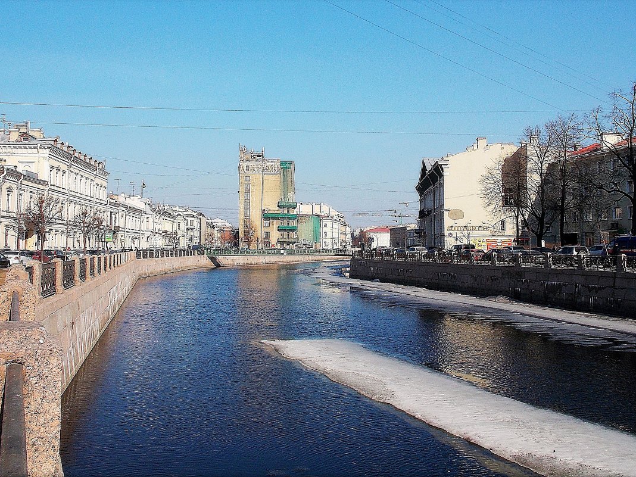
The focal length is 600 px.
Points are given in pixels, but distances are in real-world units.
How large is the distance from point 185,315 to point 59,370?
84.8 ft

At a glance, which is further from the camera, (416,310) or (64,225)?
(64,225)

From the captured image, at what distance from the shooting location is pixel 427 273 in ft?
163

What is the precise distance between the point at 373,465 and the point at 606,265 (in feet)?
72.6

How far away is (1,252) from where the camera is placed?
161ft

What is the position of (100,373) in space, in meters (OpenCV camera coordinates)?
(-5.86, 3.64, 16.34)

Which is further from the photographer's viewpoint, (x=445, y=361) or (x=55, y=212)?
(x=55, y=212)

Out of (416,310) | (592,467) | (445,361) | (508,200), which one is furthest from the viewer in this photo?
(508,200)

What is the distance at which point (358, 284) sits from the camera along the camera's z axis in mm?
56275

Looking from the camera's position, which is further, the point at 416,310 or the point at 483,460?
the point at 416,310

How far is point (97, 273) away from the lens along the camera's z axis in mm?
24326

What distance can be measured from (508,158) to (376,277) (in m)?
20.4

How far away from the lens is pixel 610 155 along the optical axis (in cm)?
5209

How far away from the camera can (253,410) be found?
12.9 m

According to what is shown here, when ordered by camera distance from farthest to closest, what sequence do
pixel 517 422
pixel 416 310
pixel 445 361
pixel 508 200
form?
pixel 508 200 → pixel 416 310 → pixel 445 361 → pixel 517 422

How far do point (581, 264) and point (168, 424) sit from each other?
934 inches

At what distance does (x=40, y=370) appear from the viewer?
5.18m

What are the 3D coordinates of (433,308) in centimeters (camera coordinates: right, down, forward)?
(656, 397, 3440)

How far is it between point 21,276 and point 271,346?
10826 millimetres

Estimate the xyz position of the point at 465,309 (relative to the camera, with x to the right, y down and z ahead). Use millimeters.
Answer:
(8053, 3906, 33019)

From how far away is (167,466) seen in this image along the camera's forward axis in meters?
9.63

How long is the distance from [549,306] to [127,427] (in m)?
26.0

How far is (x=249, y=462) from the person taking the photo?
32.4 feet
